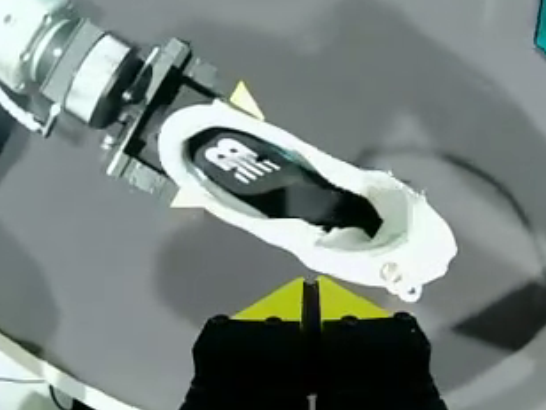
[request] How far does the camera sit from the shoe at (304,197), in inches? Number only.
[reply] 14.5
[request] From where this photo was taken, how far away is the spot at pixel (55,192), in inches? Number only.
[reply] 14.3
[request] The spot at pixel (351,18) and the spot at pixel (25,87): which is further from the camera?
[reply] spot at pixel (351,18)
